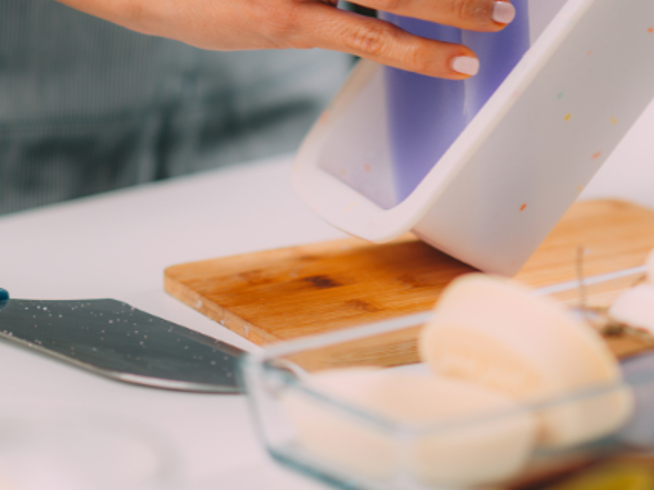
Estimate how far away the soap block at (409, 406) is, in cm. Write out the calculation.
Endpoints: (286, 410), (534, 438)
Physical size ≈ 9.4 cm
Apparent size = √((534 − 286)² + (438 − 410)²) = 250 px
Focal length ≈ 2940 px
Depth = focal length × physical size / apparent size = 2940 × 9.4 / 250 = 110.5 cm
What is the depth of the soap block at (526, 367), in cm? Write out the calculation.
Endpoints: (439, 299), (626, 418)
Physical size ≈ 8.5 cm
Apparent size = √((626 − 439)² + (418 − 299)²) = 222 px
Depth = focal length × physical size / apparent size = 2940 × 8.5 / 222 = 112.6 cm
